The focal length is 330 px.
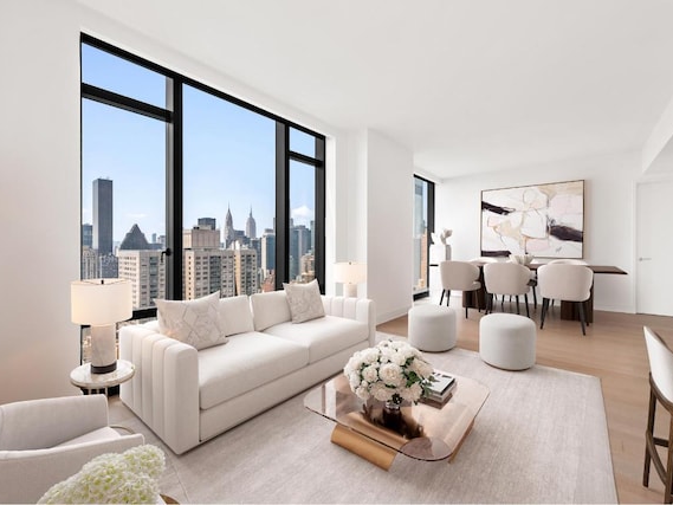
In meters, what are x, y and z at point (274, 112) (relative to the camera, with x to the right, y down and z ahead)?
(-0.70, -1.61, 3.81)

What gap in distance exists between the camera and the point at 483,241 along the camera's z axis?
6.67 meters

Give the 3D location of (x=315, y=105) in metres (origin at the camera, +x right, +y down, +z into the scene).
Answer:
(-0.25, -1.73, 3.87)

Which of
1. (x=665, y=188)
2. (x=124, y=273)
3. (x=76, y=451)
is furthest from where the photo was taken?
(x=665, y=188)

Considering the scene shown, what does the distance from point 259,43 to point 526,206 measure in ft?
18.2

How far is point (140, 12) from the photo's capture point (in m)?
2.40

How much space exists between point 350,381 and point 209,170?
255 centimetres

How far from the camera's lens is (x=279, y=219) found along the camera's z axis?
13.2 feet

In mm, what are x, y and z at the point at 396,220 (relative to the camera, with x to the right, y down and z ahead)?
(963, -505, 5142)

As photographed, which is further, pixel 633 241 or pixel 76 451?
pixel 633 241

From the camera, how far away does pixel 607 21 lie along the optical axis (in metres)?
2.27

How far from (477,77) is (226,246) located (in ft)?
9.86

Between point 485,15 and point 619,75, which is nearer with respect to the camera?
point 485,15

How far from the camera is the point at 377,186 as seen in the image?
15.5ft

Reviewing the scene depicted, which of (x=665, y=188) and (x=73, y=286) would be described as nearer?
(x=73, y=286)

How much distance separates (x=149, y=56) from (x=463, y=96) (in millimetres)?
2999

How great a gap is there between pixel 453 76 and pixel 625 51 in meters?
1.34

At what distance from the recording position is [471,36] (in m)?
2.49

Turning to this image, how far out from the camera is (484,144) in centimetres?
506

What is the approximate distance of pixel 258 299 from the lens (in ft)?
10.0

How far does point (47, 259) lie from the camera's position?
7.21 ft

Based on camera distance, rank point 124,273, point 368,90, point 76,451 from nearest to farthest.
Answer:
point 76,451
point 124,273
point 368,90

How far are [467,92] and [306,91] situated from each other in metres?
1.71
